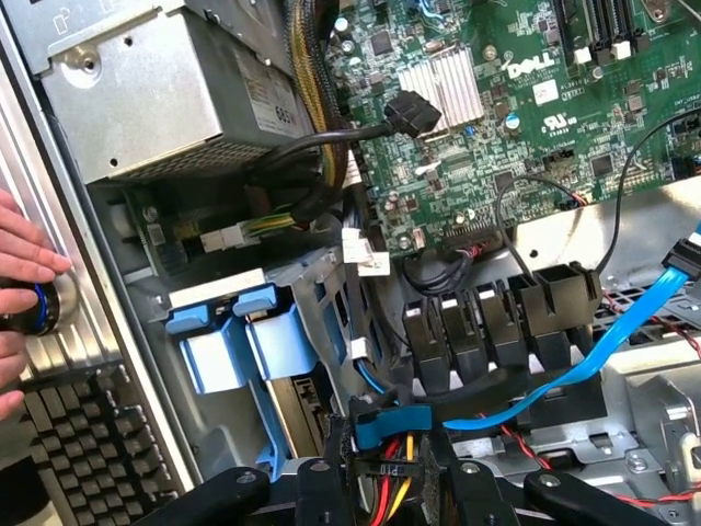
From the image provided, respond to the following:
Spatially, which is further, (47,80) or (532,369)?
(532,369)

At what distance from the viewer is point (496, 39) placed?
0.864 ft

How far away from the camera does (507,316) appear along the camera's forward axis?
0.736 feet

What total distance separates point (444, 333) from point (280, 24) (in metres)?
0.21

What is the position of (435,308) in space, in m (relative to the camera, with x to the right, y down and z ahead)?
(0.048, 0.023, 0.241)

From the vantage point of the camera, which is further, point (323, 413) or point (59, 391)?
point (59, 391)

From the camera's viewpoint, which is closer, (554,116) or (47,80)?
(47,80)

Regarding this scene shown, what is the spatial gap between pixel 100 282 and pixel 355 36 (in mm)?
214

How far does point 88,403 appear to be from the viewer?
358 mm

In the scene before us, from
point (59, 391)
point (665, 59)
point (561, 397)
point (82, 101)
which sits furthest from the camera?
point (59, 391)

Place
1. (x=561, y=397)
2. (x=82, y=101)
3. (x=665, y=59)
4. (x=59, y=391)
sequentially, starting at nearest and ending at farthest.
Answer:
(x=82, y=101), (x=561, y=397), (x=665, y=59), (x=59, y=391)

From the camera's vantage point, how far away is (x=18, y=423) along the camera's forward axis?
1.255 feet

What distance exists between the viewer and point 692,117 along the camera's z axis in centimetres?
25.4

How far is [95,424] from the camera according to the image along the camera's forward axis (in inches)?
14.24

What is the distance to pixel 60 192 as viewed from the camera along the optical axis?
0.548ft

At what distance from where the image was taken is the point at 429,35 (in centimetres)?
26.9

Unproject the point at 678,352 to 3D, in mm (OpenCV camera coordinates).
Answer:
(160, 41, 207)

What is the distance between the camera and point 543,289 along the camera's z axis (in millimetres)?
219

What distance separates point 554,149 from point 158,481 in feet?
1.33

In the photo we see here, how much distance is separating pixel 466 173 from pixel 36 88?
9.05 inches

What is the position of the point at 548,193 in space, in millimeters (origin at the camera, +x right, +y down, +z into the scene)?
(128, -48, 277)

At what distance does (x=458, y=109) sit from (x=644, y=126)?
113mm

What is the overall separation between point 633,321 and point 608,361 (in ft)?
0.17
